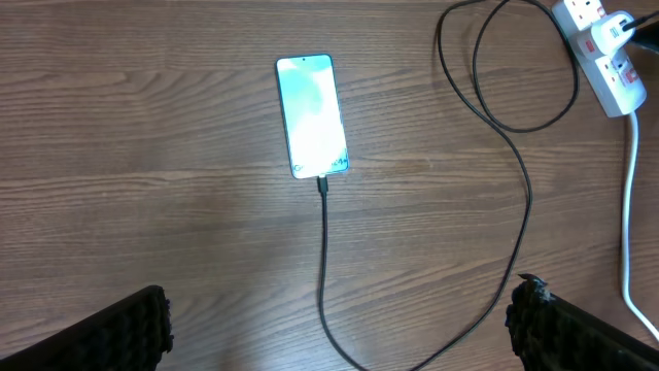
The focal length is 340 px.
To center the gripper on the phone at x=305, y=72, go left or right? Reply in plain English.
I'd say left.

In the direction the gripper is pointing, how far off is the phone? Reply in plain English.
388mm along the approach axis.

Looking at this wrist-camera photo, should the end effector go up or down to be pointed right at the phone? Reply in plain English.
Go up.

